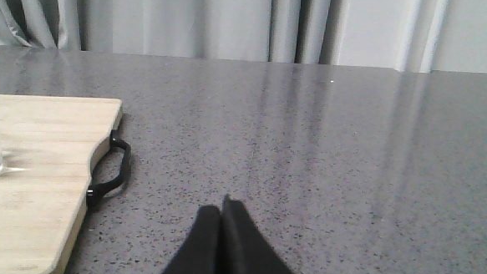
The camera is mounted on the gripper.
Input: Sweeping sideways from the photo's centre, which direction gets you to the black handle at <112, 172> before you hit the edge, right or left?
(1) right
(2) left
Output: 2
Input: If the black handle at <112, 172> had to be moved to sit on the centre marker, should it go left or right?
(1) left
(2) right
Output: 2
Input: Relative to the board at <20, 215>, is steering to the left a move toward or away from it?
(1) toward
(2) away from
Output: 1
Input: Splitting the photo down the middle, which half would be wrong to throw away if the part of the board at <20, 215> is needed, left or right?
(1) right
(2) left
Output: 2
